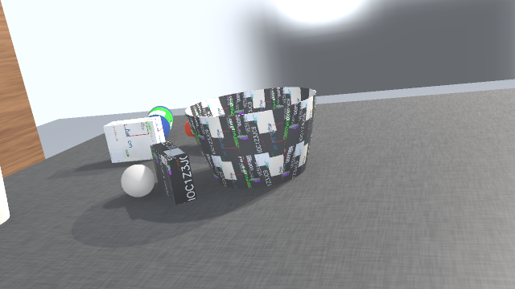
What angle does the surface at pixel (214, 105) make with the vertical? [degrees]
10
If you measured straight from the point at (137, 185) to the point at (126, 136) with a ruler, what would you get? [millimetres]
198
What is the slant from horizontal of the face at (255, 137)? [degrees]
77
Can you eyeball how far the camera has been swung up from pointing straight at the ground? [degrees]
75
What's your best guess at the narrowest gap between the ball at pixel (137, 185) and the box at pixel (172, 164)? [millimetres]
7
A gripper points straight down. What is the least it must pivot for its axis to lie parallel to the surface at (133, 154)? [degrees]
0
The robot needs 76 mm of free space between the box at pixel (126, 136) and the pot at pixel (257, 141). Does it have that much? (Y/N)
Y.
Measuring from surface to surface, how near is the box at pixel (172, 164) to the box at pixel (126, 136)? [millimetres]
125
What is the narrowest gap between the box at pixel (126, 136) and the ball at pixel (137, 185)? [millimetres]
141
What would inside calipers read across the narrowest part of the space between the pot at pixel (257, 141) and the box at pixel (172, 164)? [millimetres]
23
